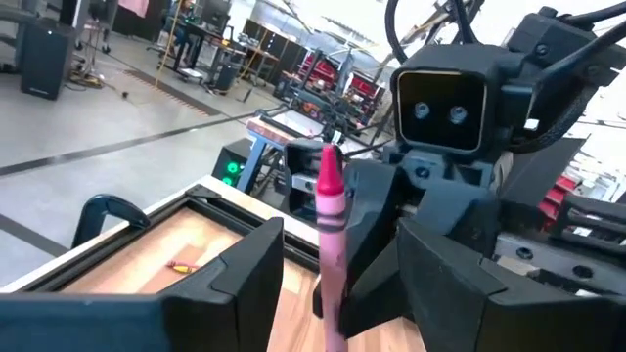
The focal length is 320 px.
The crayon located at 329,196 is located 1.0 inches from the end effector's fingertips.
